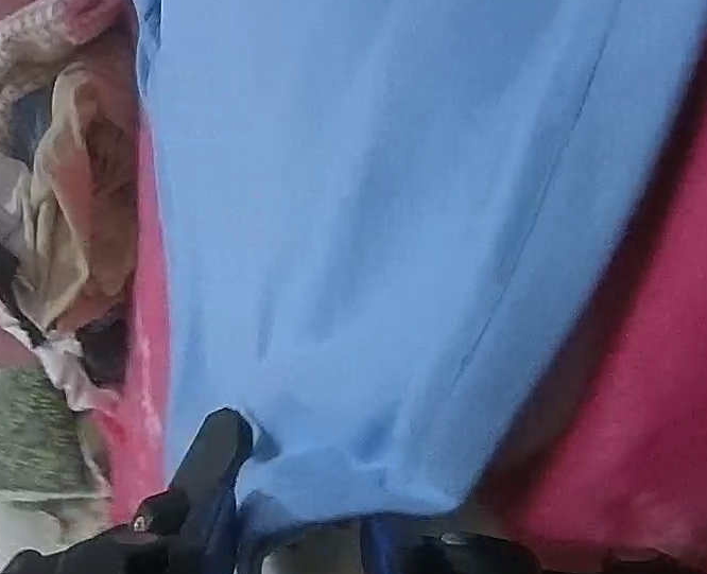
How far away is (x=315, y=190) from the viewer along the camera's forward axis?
0.152 metres

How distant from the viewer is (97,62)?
2.037ft

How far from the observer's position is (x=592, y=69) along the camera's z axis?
0.080m

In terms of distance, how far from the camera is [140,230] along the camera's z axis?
61.6 cm

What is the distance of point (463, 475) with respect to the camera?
114 millimetres

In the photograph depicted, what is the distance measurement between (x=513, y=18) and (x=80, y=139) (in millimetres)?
562

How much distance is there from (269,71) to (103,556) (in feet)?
0.418

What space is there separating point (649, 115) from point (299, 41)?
9.6 centimetres

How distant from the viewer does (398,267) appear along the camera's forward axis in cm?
12.5

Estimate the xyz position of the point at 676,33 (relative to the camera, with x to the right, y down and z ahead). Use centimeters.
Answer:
(3.2, -2.5, 7.1)

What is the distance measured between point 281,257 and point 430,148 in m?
0.073

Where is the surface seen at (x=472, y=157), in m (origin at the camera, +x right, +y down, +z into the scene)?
(0.016, -0.017, 0.104)

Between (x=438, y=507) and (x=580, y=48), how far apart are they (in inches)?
2.72

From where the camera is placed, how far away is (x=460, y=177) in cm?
10.7

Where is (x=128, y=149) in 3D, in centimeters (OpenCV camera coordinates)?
(-19.0, -11.9, 65.4)

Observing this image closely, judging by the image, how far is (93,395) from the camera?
0.888 metres

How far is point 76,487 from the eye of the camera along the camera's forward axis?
1.039 meters

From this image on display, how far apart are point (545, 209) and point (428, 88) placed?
2.8 centimetres
